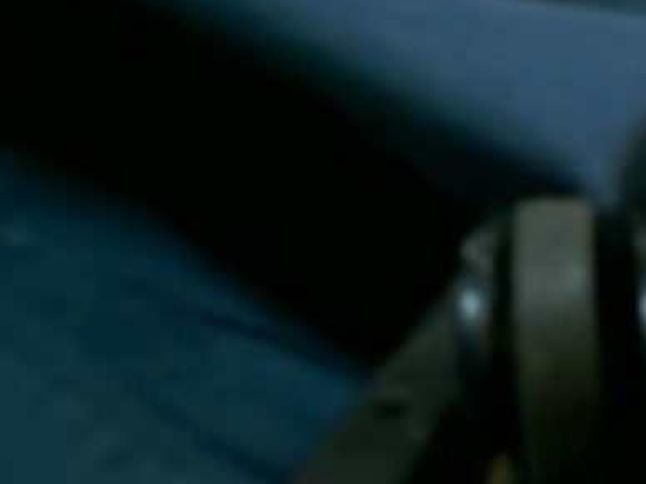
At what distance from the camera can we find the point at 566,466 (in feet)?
0.30

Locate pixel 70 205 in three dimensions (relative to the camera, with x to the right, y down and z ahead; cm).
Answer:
(-4.2, -0.6, 18.5)

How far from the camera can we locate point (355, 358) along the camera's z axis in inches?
6.52

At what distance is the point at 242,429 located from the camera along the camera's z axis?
0.567 ft

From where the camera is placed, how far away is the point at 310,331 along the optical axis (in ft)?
0.56

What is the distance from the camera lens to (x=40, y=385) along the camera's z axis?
177mm

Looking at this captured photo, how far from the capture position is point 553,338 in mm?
91

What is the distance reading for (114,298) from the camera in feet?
0.59

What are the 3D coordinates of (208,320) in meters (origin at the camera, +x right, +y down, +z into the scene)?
(-0.019, 0.015, 0.178)

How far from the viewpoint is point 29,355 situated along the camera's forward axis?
0.18 m

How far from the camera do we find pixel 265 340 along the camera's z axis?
6.82 inches
